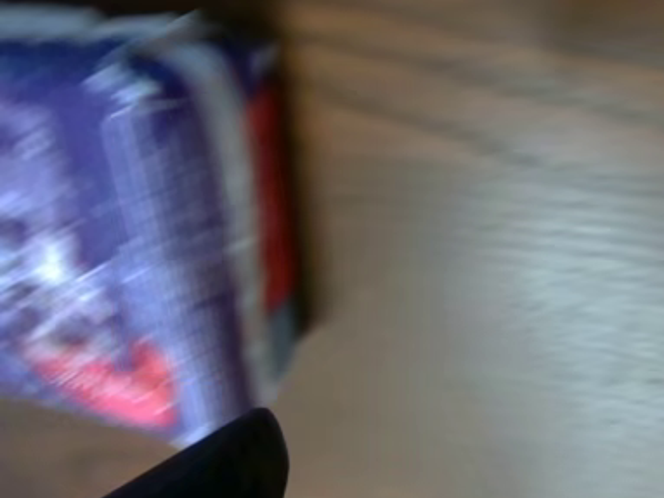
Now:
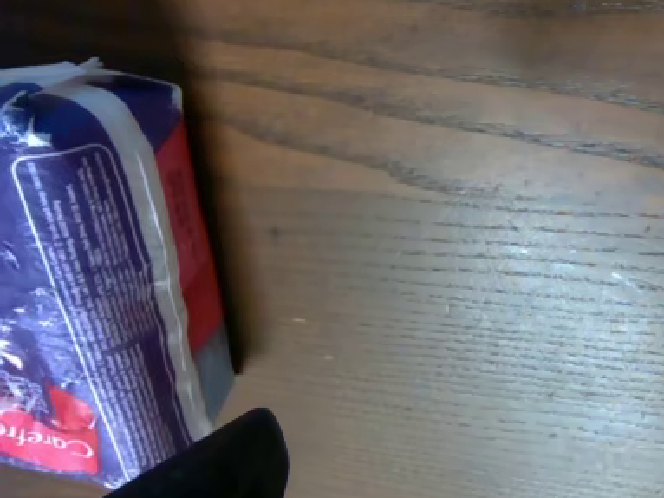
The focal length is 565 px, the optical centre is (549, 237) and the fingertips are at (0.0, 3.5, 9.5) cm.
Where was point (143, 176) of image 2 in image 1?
[229, 137]
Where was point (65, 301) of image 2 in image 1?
[150, 257]
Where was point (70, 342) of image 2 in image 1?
[153, 298]
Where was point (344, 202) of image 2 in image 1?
[420, 172]
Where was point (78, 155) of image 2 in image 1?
[170, 112]
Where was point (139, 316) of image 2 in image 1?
[216, 277]
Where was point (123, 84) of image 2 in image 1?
[218, 40]
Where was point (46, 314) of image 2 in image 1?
[133, 269]
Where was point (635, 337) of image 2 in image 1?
out of view
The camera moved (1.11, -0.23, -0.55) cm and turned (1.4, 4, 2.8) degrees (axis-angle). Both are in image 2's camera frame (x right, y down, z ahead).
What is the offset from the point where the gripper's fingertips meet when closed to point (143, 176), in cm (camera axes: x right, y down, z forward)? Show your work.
Match in image 1: (229, 137)
Lens distortion: small, but there's too little parallax to triangulate reliably
Estimated depth ≈ 13.7 cm
Right of the camera ≈ -10.0 cm
Down from the camera ≈ -1.5 cm
From the fingertips = (right, down, depth) - fingertips = (-10.0, -1.5, 13.7) - (0.0, 3.5, 9.5) = (-10.0, -5.0, 4.2) cm
Between the fingers? no
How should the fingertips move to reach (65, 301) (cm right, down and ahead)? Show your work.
Match in image 1: (150, 257)
Lens distortion: small, but there's too little parallax to triangulate reliably
Estimated depth ≈ 13.5 cm
Right of the camera ≈ -11.8 cm
Down from the camera ≈ 1.5 cm
From the fingertips = (right, down, depth) - fingertips = (-11.8, 1.5, 13.5) - (0.0, 3.5, 9.5) = (-11.8, -2.0, 4.0) cm
Between the fingers? no
